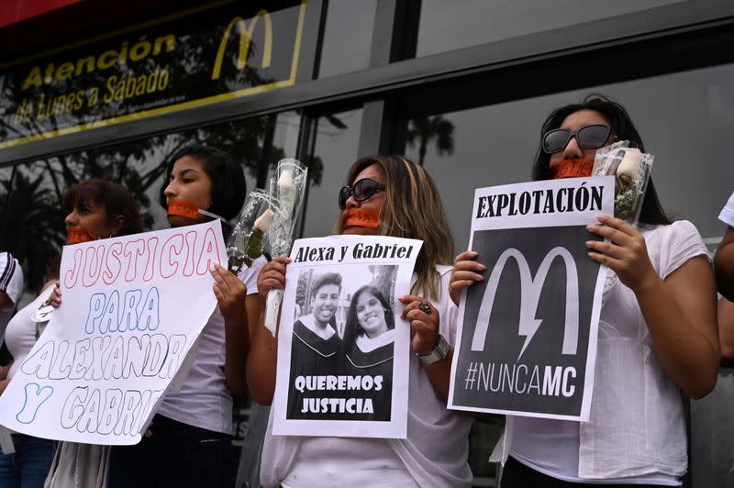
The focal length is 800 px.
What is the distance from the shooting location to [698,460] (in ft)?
8.70

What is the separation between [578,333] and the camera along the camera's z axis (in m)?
1.80

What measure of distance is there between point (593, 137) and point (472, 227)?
397 mm

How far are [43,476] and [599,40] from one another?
2742mm

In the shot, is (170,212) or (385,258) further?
(170,212)

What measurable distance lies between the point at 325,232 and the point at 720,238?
1755 mm

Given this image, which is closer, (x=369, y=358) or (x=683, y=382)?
(x=683, y=382)

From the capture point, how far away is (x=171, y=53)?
489cm

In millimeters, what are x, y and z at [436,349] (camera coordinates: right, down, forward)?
(180, 276, 2090)

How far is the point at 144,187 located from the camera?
4.78 m

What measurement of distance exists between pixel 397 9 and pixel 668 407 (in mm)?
2622

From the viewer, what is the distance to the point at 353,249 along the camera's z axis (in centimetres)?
227

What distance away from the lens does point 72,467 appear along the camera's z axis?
2.74 meters

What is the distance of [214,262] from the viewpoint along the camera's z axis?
2590 millimetres

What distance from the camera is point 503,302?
1938 millimetres

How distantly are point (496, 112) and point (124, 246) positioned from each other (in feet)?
5.54

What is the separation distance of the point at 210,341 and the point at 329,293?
71cm

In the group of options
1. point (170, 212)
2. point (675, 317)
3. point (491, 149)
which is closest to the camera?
point (675, 317)

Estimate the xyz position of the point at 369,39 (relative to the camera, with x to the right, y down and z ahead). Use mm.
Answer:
(11, -1014, 3988)

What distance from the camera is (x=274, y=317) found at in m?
2.35

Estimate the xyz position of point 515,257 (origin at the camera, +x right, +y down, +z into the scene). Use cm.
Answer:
(36, 3, 195)

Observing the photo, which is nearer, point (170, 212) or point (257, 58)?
point (170, 212)

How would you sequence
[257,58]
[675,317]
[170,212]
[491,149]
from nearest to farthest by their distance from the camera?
[675,317], [170,212], [491,149], [257,58]
